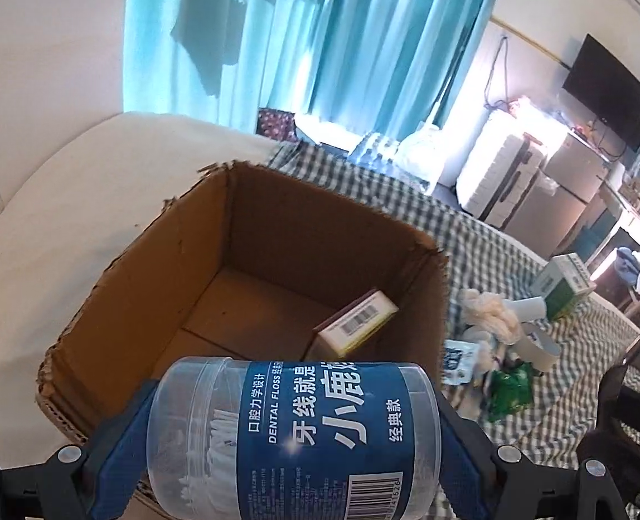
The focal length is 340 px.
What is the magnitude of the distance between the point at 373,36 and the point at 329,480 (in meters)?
2.226

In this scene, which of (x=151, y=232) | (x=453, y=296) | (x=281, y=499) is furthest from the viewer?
(x=453, y=296)

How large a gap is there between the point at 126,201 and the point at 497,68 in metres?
2.072

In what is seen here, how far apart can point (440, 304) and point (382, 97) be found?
2.078 metres

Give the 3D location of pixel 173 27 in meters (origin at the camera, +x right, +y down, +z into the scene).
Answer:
(-0.350, -0.608, 0.669)

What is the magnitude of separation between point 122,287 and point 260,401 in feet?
0.559

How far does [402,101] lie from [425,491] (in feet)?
7.326

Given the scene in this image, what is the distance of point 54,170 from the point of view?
425 mm

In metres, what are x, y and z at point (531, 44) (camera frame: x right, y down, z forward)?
(1.258, -1.282, 1.421)

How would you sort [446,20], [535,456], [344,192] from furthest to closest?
[446,20] > [344,192] > [535,456]

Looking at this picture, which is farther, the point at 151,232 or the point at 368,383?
the point at 151,232

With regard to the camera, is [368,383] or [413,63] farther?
[413,63]

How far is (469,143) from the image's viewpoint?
1.951 m

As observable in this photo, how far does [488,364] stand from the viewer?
1.227ft

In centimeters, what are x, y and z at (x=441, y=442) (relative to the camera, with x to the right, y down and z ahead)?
(3.7, 5.2, 8.5)

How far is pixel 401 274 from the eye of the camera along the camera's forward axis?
1.086ft

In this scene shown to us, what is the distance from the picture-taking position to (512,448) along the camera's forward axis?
0.070 meters

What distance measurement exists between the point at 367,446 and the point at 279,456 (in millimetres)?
24

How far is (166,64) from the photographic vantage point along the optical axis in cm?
74.1

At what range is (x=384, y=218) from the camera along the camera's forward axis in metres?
0.304

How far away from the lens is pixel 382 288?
0.351 m

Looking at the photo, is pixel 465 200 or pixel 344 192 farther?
pixel 465 200

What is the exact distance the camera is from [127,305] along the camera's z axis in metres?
0.221
